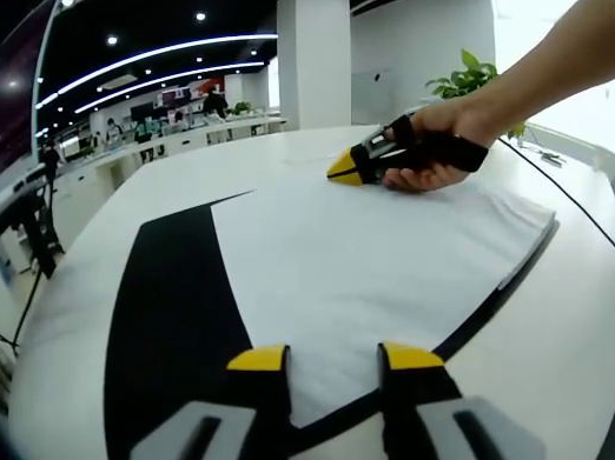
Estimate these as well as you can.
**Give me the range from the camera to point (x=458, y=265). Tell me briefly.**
About 160mm.

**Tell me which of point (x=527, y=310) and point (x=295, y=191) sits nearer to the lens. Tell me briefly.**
point (x=527, y=310)

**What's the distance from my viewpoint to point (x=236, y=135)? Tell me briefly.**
Estimated at 4448mm.

